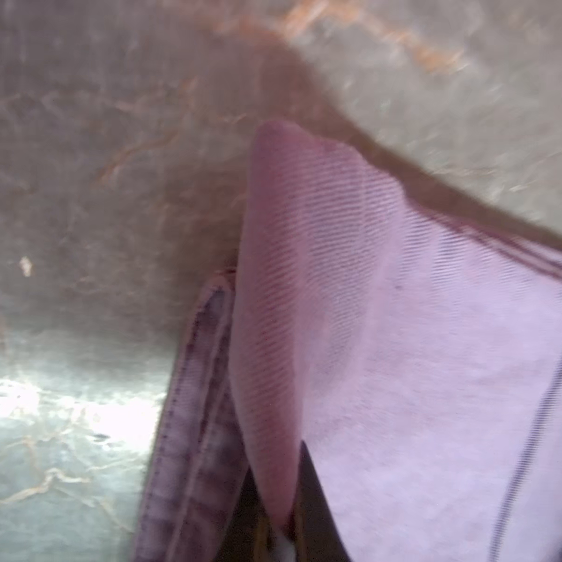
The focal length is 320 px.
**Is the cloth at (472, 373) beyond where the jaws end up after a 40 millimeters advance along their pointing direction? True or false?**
True

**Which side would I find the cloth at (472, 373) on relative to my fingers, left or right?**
For the cloth at (472, 373), it's right.

